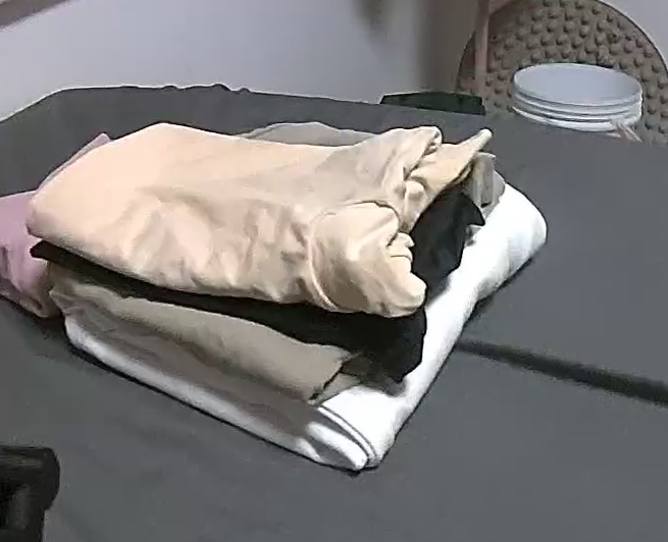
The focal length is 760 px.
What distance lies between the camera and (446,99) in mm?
1429

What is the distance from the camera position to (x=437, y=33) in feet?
5.561

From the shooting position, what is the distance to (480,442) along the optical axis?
0.325 metres

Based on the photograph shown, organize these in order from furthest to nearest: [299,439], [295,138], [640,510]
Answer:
[295,138] → [299,439] → [640,510]

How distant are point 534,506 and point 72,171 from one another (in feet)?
1.037

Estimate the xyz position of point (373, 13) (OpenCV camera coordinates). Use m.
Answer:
(0.065, -0.544, 1.521)

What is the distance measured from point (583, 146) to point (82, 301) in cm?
39.5

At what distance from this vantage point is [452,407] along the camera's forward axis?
0.346 metres

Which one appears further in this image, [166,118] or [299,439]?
[166,118]

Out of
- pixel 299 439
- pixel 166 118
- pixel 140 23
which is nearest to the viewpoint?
pixel 299 439

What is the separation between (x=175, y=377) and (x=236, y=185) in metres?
0.104

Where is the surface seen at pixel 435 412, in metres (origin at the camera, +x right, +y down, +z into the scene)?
(0.047, 0.066, 0.344)

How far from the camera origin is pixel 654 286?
0.403 m

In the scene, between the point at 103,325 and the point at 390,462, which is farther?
the point at 103,325

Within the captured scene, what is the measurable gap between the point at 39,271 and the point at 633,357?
13.66 inches

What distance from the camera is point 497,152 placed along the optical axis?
57.3cm

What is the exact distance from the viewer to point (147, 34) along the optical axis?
39.93 inches

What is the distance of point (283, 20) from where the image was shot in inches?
50.24

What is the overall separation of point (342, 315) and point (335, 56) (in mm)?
1196

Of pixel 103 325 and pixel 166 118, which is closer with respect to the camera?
pixel 103 325

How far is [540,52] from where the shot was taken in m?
1.599

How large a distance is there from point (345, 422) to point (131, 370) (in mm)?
133

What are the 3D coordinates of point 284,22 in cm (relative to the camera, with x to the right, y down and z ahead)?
(-10.1, -44.0, 128.4)
